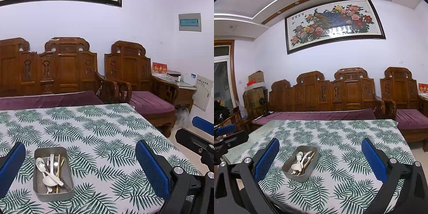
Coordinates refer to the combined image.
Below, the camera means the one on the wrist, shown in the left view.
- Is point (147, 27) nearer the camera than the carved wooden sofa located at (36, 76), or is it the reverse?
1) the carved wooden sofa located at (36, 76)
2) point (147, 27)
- 1
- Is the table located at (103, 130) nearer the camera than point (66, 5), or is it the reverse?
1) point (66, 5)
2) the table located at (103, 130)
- 2
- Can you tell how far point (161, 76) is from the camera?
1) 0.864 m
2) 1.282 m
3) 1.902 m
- 3
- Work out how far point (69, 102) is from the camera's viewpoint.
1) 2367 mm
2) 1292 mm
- 2
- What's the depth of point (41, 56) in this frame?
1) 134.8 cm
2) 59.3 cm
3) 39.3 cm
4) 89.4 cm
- 1
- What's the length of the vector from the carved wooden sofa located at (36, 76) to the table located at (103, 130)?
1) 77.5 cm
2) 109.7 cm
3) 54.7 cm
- 2
